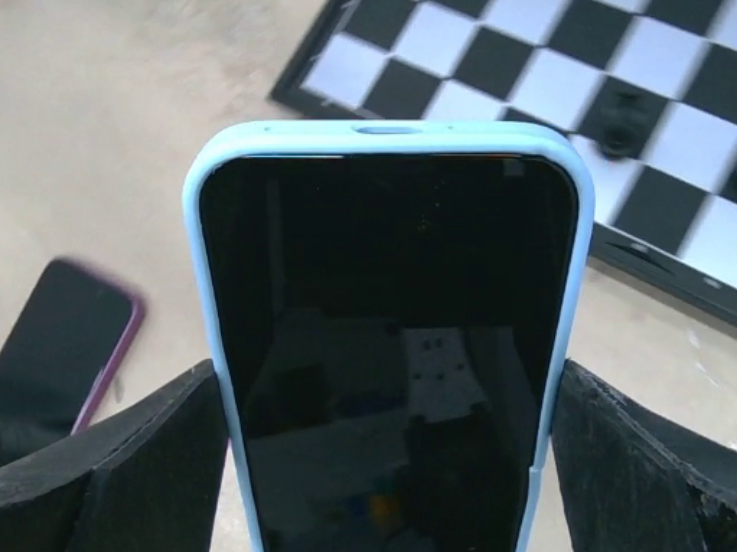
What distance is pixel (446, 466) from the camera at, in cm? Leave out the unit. 13.9
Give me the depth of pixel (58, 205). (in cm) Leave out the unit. 39.5
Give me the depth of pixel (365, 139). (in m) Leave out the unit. 0.106
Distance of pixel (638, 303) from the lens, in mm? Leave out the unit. 300
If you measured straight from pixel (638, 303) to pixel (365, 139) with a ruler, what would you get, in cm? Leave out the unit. 23.8
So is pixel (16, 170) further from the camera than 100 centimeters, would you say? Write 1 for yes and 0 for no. 0
